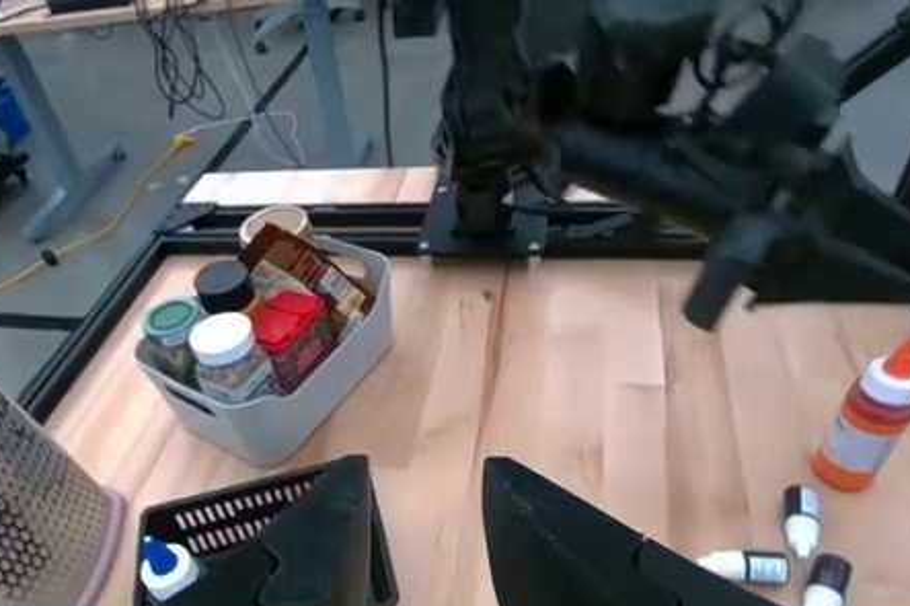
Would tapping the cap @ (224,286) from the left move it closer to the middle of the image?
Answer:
yes
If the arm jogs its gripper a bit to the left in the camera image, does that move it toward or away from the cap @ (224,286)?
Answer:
toward
